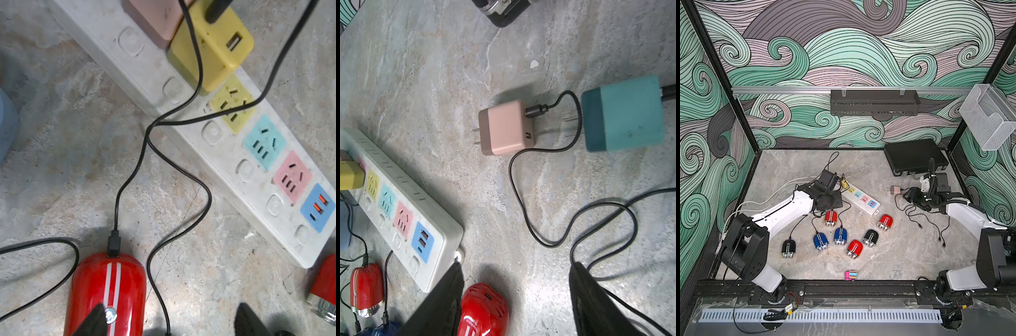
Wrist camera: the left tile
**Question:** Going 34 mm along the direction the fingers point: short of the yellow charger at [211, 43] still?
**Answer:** Yep.

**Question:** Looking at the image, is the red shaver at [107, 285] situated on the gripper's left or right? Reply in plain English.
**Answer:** The side of the gripper that the red shaver at [107, 285] is on is the left.

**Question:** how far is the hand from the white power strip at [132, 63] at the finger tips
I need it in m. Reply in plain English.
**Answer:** Measured at the fingertips, my distance to the white power strip at [132, 63] is 0.146 m.

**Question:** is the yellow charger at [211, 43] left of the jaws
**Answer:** Nope.

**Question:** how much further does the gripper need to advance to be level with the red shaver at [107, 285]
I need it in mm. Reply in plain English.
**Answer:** In the gripper's forward direction, the gap from the tips to the red shaver at [107, 285] measures 44 mm.

